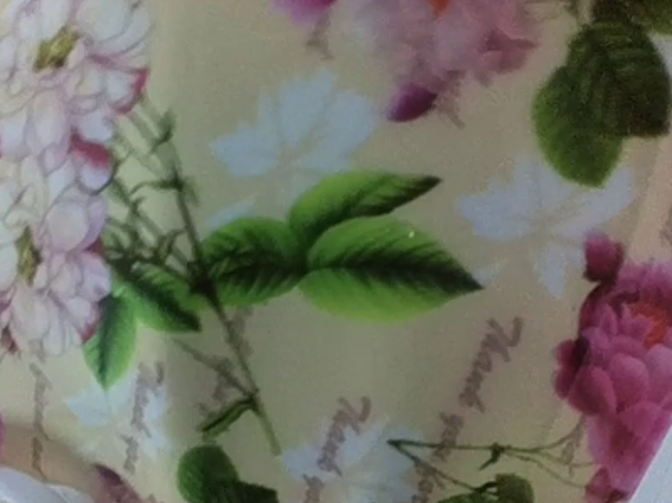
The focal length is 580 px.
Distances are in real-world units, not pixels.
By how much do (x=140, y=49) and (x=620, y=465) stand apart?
94mm

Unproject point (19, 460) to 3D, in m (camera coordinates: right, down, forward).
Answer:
(-0.071, 0.046, 0.111)

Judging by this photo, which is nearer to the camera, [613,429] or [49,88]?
[613,429]

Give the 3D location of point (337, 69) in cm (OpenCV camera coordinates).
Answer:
(0.0, -2.6, 8.0)

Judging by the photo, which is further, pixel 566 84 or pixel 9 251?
pixel 9 251

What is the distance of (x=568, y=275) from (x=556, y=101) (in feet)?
0.08

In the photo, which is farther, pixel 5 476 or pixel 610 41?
pixel 5 476

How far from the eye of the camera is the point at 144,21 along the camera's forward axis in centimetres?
8.6

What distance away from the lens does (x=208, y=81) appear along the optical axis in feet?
0.28

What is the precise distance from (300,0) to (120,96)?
0.110 ft

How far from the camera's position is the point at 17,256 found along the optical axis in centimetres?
10.0

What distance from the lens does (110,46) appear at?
0.09 metres

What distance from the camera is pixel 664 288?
6.7 cm

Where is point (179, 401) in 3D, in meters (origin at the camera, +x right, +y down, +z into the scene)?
(-0.027, 0.026, 0.096)

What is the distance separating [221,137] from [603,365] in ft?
0.21

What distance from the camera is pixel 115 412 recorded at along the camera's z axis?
100mm

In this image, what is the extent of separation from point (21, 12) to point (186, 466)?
0.09 meters

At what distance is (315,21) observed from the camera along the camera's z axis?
3.14 inches

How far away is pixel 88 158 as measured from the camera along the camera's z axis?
9.3 cm

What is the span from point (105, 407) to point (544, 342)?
7.8 cm

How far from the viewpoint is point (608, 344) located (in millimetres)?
75
